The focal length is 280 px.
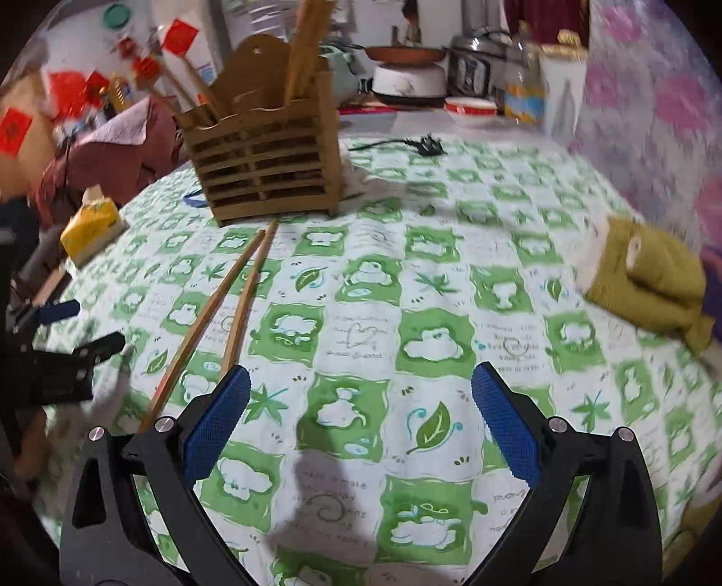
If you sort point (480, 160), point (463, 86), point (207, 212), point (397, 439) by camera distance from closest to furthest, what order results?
point (397, 439) → point (207, 212) → point (480, 160) → point (463, 86)

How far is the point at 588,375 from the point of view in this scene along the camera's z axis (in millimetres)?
118

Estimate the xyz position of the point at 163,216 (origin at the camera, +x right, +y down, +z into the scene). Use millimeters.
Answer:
(-298, -109, 329)

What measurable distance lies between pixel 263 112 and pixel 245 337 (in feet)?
0.60

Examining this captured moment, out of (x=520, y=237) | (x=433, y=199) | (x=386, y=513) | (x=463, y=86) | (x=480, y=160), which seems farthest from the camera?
(x=463, y=86)

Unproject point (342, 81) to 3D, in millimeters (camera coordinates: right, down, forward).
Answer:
(-57, -612, 651)

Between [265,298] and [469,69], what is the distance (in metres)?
0.79

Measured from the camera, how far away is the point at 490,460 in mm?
101

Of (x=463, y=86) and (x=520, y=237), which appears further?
(x=463, y=86)

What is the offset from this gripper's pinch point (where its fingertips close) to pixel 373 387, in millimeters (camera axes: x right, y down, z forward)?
(5, 14, 7)

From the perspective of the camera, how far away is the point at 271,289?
0.20 metres

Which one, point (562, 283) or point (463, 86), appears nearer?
point (562, 283)

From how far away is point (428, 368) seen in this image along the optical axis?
140 millimetres

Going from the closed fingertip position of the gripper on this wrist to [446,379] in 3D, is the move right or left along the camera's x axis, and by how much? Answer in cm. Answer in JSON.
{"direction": "right", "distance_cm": 4.3}

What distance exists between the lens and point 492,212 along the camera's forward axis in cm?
23.9

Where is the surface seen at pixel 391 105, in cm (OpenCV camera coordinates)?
(8.6, -53.6, 68.3)

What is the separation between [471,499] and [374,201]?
0.26m

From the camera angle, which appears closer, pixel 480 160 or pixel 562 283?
pixel 562 283

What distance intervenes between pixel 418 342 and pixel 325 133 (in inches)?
7.31

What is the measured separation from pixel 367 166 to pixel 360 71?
0.62m

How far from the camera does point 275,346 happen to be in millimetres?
161

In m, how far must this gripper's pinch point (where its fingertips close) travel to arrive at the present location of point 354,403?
0.02

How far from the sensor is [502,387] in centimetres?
8.6

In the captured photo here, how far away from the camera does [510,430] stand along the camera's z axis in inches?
2.85

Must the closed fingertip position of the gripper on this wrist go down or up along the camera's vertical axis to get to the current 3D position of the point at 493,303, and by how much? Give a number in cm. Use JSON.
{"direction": "up", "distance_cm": 2.7}

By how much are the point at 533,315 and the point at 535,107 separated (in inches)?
23.56

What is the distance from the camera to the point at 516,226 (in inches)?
8.71
